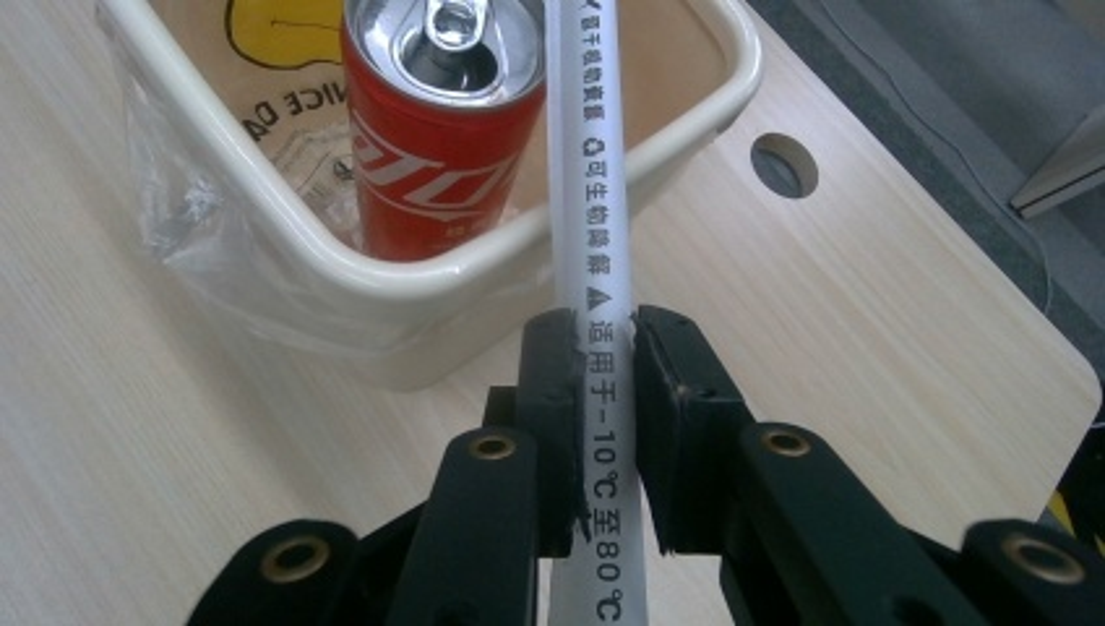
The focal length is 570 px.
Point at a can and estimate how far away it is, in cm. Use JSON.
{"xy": [436, 129], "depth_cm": 14.4}
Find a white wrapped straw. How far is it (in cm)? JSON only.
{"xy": [592, 223], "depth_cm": 10.1}
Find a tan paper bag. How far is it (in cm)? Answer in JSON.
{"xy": [261, 79], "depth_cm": 23.9}
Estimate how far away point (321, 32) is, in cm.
23.9
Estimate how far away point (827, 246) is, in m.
0.35
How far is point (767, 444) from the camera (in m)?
0.07
